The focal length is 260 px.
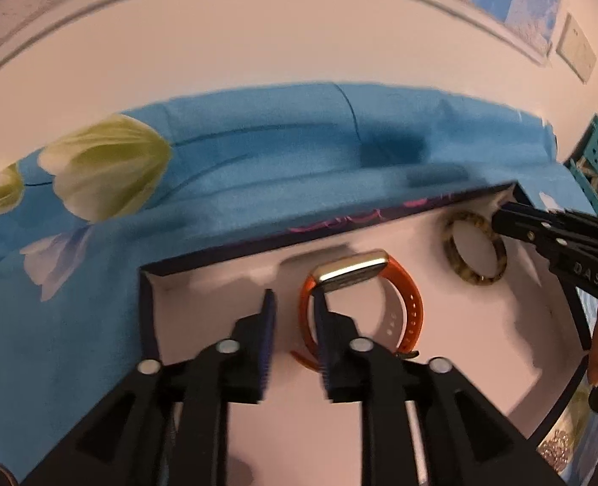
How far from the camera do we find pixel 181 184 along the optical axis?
19.4 cm

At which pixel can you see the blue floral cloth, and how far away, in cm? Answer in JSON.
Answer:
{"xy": [79, 295], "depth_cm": 12.0}

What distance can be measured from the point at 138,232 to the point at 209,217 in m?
0.049

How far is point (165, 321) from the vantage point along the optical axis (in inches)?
4.87

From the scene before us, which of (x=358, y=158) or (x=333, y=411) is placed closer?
(x=333, y=411)

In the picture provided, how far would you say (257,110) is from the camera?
17.4 cm

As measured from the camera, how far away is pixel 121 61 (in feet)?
0.378

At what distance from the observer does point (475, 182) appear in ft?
0.659

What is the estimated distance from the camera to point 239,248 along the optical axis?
125mm

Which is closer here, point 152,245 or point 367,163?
point 152,245

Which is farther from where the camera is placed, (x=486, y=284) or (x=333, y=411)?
(x=486, y=284)

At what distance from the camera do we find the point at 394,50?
6.66 inches

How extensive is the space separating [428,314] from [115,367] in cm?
18.4

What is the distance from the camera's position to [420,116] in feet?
0.695

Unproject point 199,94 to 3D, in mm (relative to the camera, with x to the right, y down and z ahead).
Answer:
(-73, -108, 159)

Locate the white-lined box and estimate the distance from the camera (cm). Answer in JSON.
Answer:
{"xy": [215, 295], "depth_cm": 13.3}

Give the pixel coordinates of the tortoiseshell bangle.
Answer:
(476,251)

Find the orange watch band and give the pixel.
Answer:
(376,295)

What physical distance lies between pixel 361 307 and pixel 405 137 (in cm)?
17.2

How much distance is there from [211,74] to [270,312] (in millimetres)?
166

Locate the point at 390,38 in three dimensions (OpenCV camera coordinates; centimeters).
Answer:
(7.8, -16.9, 15.8)
